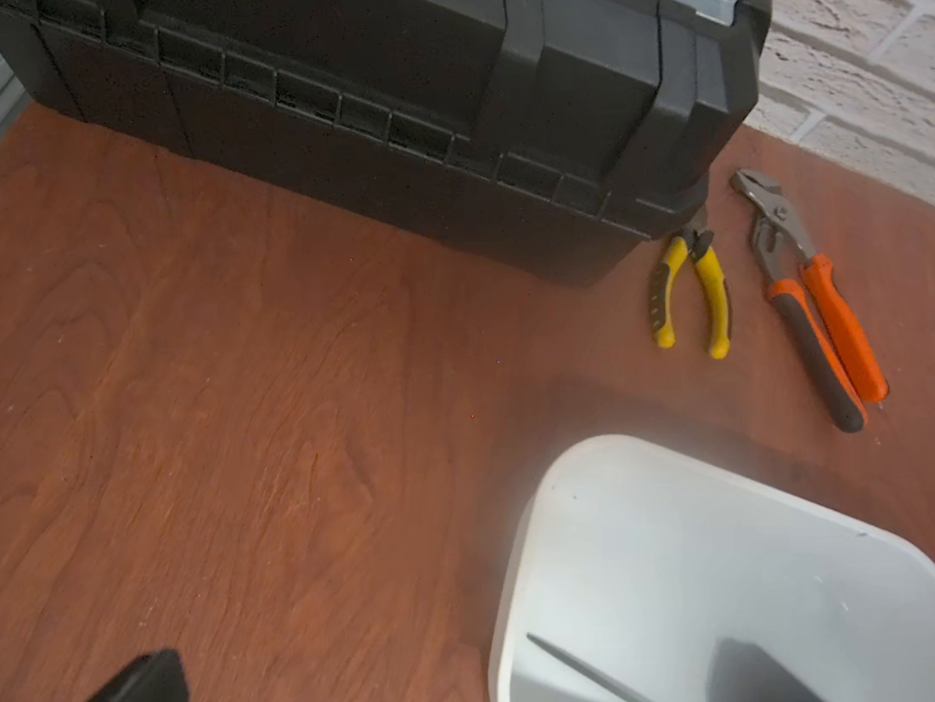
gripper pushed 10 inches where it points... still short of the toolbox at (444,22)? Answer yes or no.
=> No.
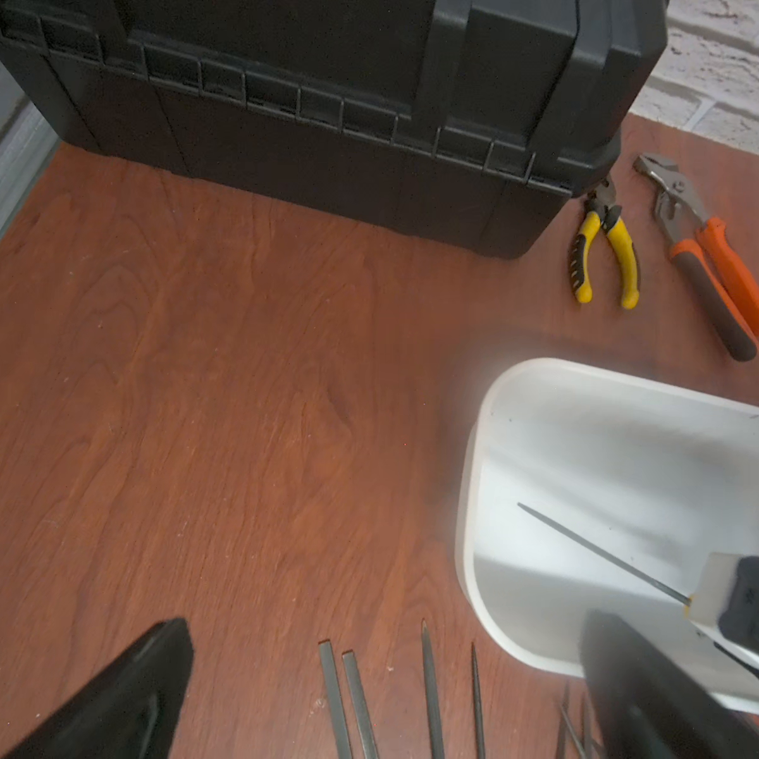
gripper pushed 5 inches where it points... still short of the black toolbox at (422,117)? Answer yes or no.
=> Yes.
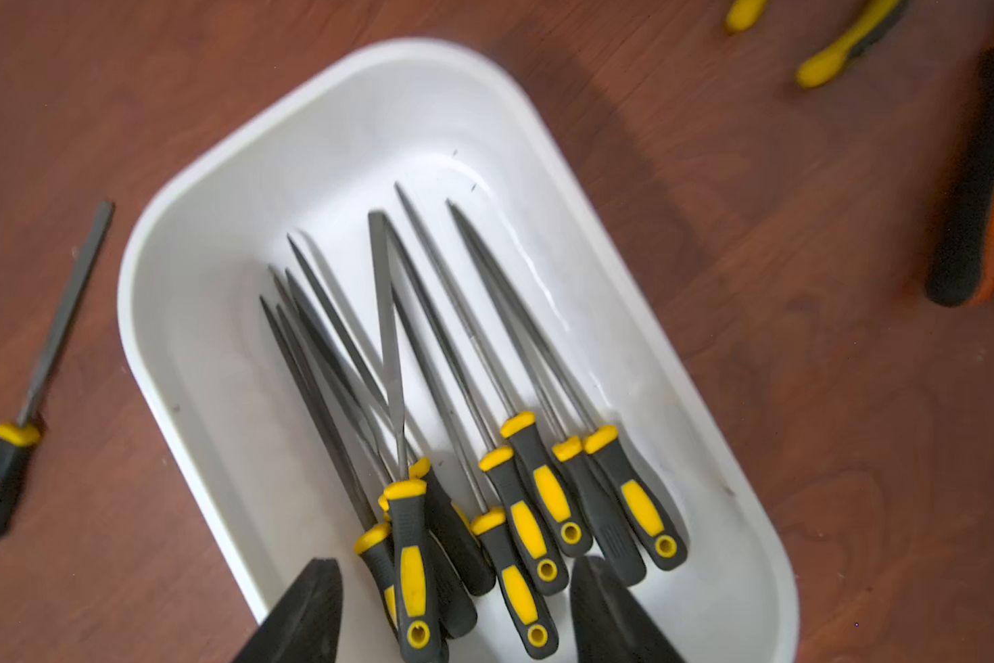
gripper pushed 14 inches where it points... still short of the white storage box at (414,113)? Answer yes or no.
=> No.
